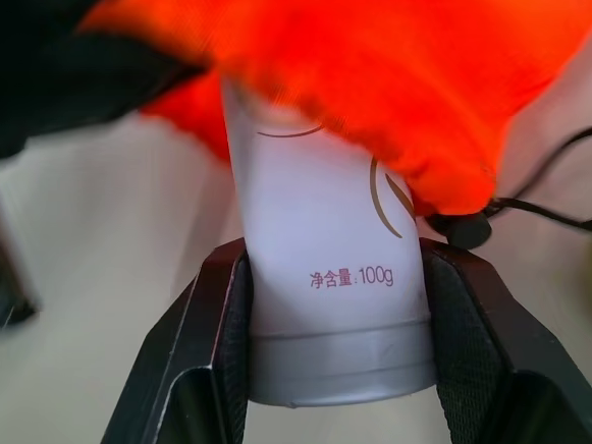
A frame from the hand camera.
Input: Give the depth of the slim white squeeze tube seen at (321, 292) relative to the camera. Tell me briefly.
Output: About 0.075m.
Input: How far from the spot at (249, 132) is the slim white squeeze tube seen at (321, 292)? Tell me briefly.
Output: 0.036m
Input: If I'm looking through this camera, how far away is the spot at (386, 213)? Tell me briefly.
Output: That's 0.080m.
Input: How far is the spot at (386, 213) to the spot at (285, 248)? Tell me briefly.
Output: The distance is about 0.021m.
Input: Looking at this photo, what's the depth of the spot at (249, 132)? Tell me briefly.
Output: The camera is 0.084m from the spot at (249, 132).
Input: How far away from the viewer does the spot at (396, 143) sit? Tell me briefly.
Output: It's 0.081m away.
